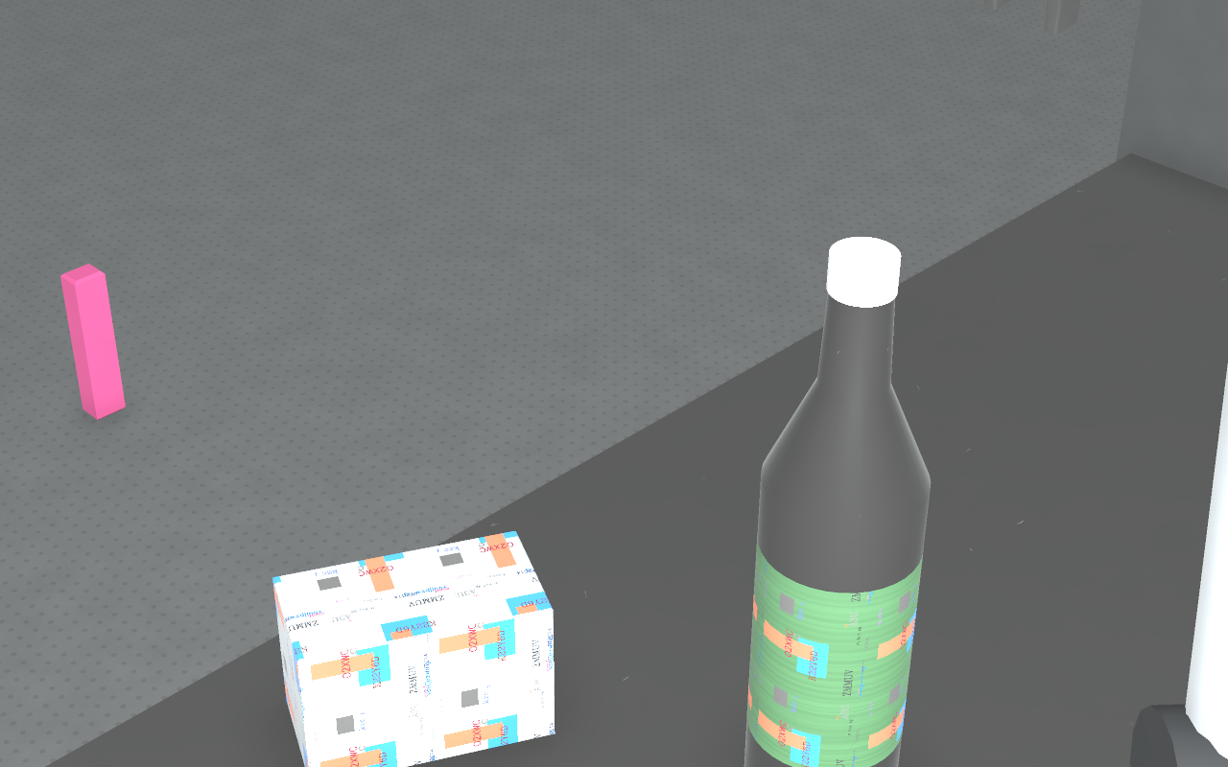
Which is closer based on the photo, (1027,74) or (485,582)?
(485,582)

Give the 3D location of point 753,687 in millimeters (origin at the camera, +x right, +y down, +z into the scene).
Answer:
(67, 146, 944)

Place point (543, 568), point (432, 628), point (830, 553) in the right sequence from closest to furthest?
point (830, 553) → point (432, 628) → point (543, 568)

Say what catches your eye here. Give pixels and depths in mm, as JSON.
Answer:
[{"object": "box", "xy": [417, 654], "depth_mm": 957}]

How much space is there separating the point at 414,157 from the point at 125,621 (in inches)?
47.25

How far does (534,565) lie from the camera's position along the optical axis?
1132 mm

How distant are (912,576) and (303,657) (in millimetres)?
289

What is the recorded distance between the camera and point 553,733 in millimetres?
1014

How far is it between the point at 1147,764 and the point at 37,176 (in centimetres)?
265.5

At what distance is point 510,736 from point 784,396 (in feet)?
1.189

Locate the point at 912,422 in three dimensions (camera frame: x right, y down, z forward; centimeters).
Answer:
(19.0, 2.5, 125.6)

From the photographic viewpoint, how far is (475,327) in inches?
110.11

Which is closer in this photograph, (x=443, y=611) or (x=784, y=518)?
(x=784, y=518)

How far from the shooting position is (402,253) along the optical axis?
9.755 ft

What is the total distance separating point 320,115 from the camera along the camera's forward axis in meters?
3.373

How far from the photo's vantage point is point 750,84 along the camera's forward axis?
137.32 inches

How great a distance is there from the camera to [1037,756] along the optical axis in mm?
1004

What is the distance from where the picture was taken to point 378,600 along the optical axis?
0.974 m
